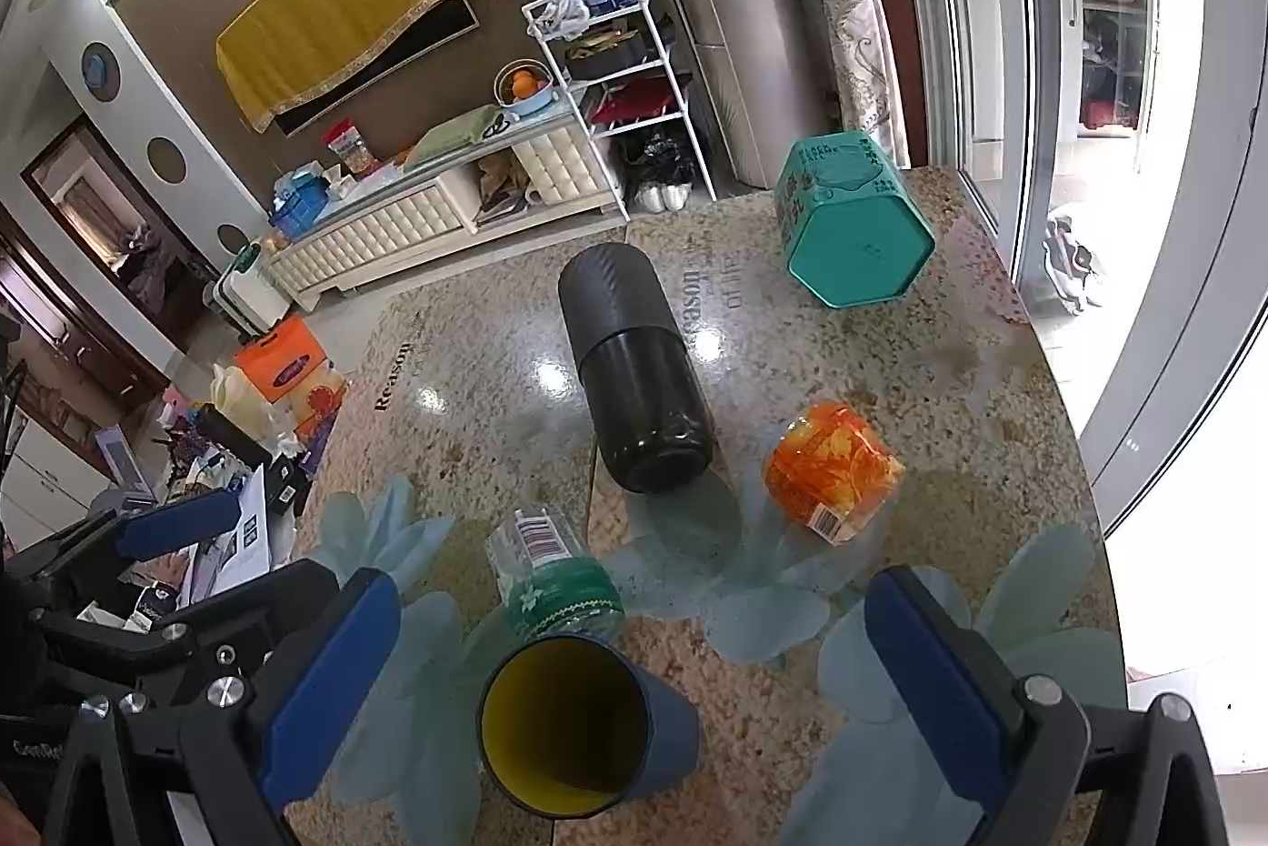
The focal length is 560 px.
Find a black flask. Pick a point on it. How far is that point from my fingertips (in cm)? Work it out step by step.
Where the fingertips would meet: pixel (640, 564), depth ≈ 12.9 cm
Black flask: pixel (648, 406), depth ≈ 32.3 cm
Ahead = object depth - fingertip depth = 32.3 - 12.9 = 19.4 cm
Right of the fingertips ≈ 0.6 cm
Down from the fingertips ≈ -3.9 cm
Total distance = sqrt(ahead^2 + right^2 + down^2) = sqrt(19.4^2 + 0.6^2 + (-3.9)^2) = 19.8 cm
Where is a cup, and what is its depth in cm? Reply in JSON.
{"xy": [583, 730], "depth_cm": 25.6}
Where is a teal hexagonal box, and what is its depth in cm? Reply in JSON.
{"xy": [855, 237], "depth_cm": 33.7}
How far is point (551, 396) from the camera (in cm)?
44.6
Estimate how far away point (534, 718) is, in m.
0.22
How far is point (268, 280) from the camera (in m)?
2.33
